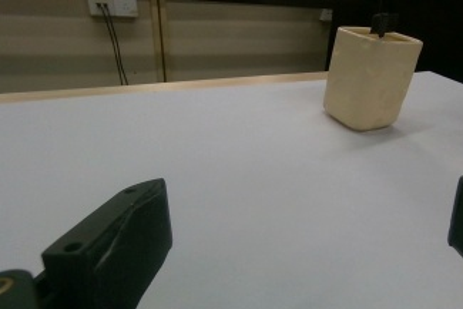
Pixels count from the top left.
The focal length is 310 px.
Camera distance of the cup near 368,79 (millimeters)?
roughly 343 millimeters

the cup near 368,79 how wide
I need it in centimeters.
roughly 9.6 centimeters

